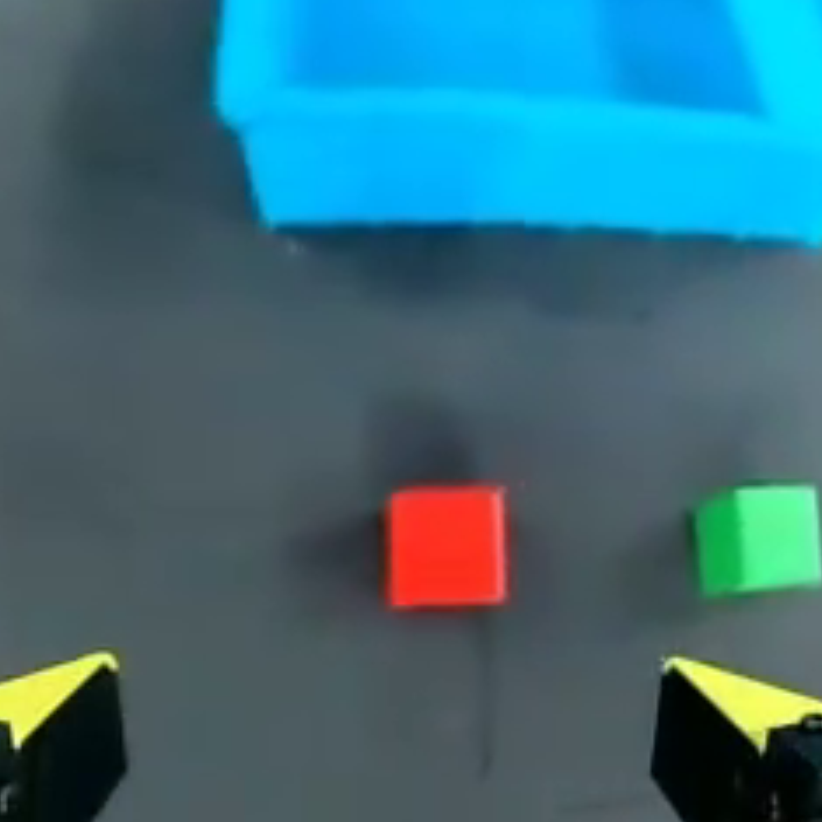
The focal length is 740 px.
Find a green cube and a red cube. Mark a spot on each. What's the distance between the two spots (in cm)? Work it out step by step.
Green cube: pixel (757, 536), depth: about 19.7 cm
Red cube: pixel (445, 529), depth: about 19.5 cm
Gap across the image: about 9.4 cm
Depth gap = 19.7 - 19.5 = 0.2 cm
Total distance = sqrt(gap across the image^2 + depth gap^2) = sqrt(9.4^2 + 0.2^2) = 9.4 cm
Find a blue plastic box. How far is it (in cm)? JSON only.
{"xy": [554, 29], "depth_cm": 28.6}
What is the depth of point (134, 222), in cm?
25.2
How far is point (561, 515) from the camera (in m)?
0.225
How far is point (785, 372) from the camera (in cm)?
24.3
